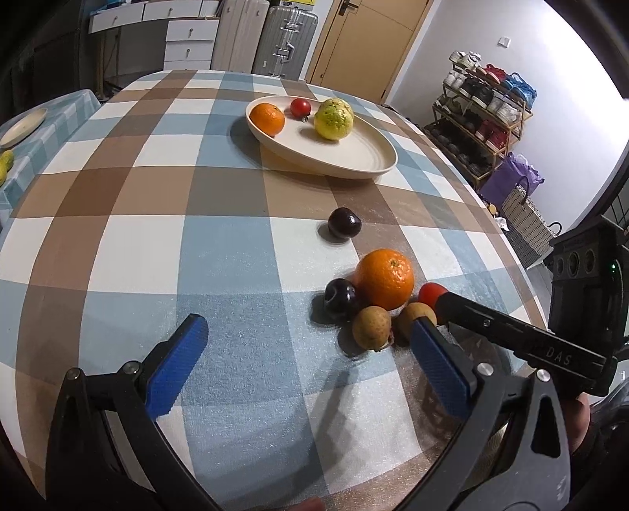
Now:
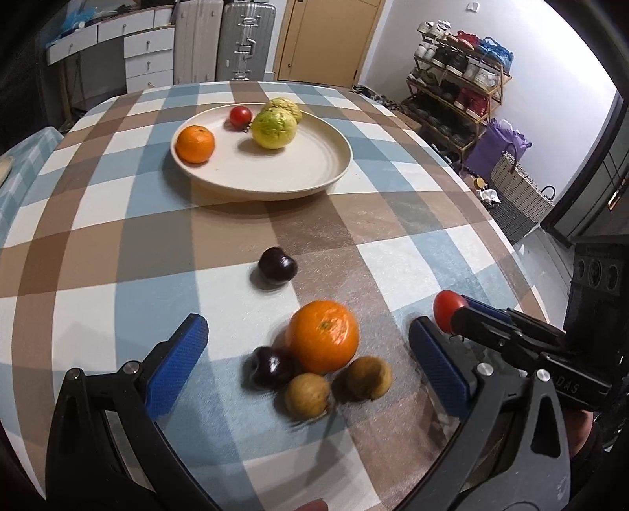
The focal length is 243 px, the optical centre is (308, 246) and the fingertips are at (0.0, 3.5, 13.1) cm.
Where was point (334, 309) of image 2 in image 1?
[398, 254]
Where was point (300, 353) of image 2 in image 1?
[371, 287]
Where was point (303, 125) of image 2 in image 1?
[353, 126]
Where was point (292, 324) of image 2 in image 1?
[362, 264]
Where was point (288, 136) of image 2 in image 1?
[345, 131]
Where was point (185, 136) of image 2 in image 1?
[260, 110]
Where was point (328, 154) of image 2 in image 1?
[374, 152]
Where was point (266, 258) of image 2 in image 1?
[336, 214]
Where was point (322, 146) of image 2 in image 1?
[368, 146]
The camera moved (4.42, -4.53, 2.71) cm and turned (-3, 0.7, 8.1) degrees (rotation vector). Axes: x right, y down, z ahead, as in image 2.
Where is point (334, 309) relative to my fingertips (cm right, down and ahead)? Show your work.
Same point in image 1: (398, 254)
Lens distortion: small
With the camera's turn undone = (398, 254) rotated by (3, -0.7, -8.1) degrees = (394, 229)
Parallax in y = 229 - 309 = -80 px
Pixels from centre = 229 - 246 = -17 px
Depth = (focal length * move down - pixels from centre * move ahead) / parallax = (243 * (-4.53) - (-17) * 2.71) / (-80) = (-1100.79 - (-46.07)) / (-80) = -1054.72 / (-80) = 13.2 cm
Right of the camera = (x - centre x) * depth / focal length = (334 - 308) * 13.2 / 243 = 1.4 cm
Down from the camera = (y - centre y) * depth / focal length = (309 - 246) * 13.2 / 243 = 3.4 cm
From the fingertips = (right, down, depth) - fingertips = (1.4, 3.4, 13.2) - (0.0, 3.5, 13.1) = (1.4, -0.1, 0.1) cm
Would closing now pinch that exact spot? yes
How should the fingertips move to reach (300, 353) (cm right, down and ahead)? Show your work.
Same point in image 1: (371, 287)
Lens distortion: too large to triangulate
Depth by eye: about 11.7 cm
Right of the camera: about -0.4 cm
Down from the camera: about 5.6 cm
From the fingertips = (right, down, depth) - fingertips = (-0.4, 5.6, 11.7) - (0.0, 3.5, 13.1) = (-0.4, 2.1, -1.4) cm
Would closing now pinch that exact spot? maybe
